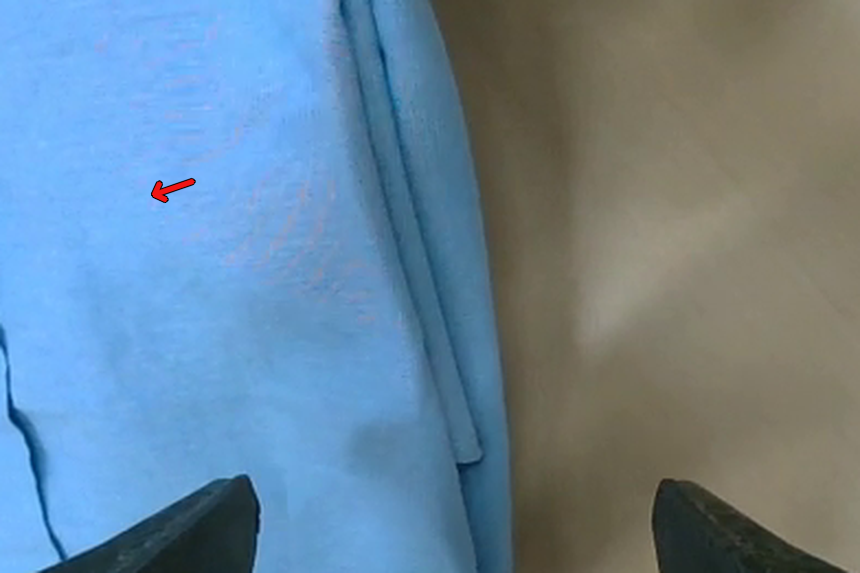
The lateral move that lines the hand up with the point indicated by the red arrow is 6.5 cm to the left.
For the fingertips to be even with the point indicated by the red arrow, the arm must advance 6.9 cm.
